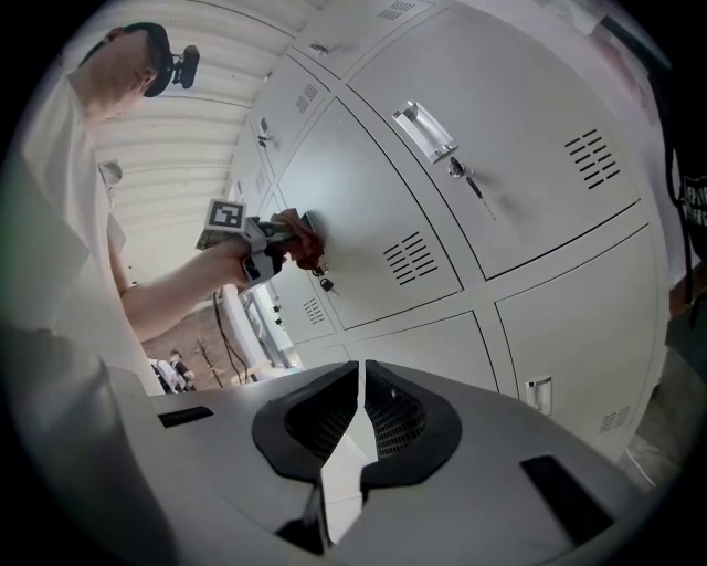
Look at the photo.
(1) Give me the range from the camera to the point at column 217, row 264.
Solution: 0.209 meters
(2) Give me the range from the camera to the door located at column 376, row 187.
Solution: 0.241 meters
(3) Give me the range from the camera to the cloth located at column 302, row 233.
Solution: 0.329 meters
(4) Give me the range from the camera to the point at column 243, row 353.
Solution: 3.654 meters
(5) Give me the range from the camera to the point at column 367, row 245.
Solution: 0.279 meters
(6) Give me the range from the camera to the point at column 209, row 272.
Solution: 0.200 meters
